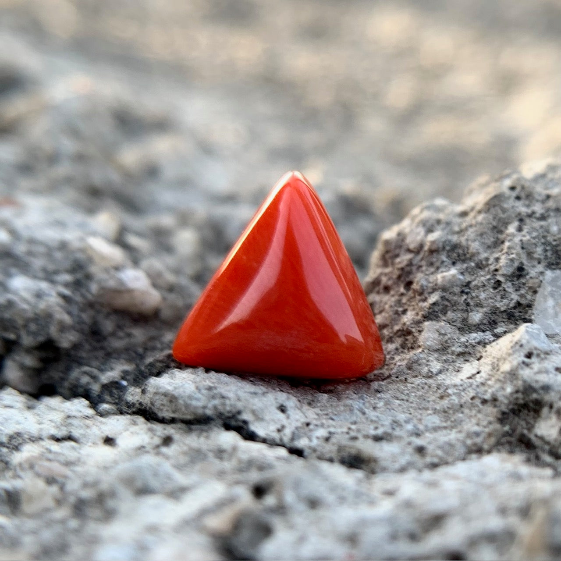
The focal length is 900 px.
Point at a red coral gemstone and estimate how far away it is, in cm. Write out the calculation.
Pixel: (284, 298)
Endpoints: (254, 372), (323, 205)
Apparent span = √((323 − 254)² + (372 − 205)²) = 181 px
Real span ≈ 1.0 cm
Depth = focal length × real span ÷ apparent span = 900 × 1.0 ÷ 181 = 5.0 cm
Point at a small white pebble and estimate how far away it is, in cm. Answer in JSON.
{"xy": [132, 292], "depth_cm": 6.0}
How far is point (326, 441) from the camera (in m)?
0.05
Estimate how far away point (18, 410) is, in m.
0.05
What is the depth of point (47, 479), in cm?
4.6
